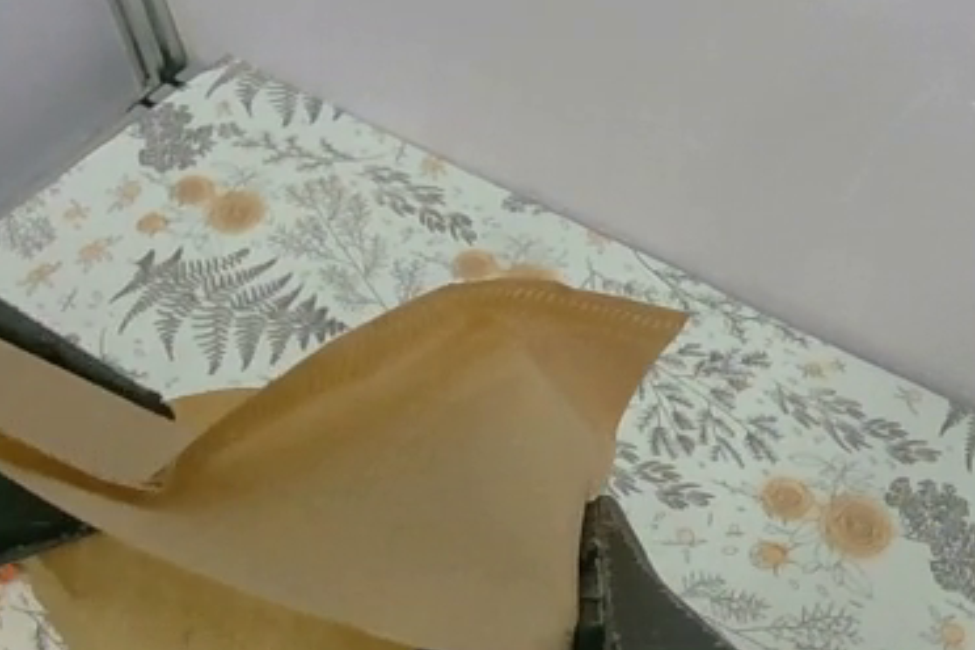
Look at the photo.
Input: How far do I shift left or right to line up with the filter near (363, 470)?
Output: Left by 2.7cm.
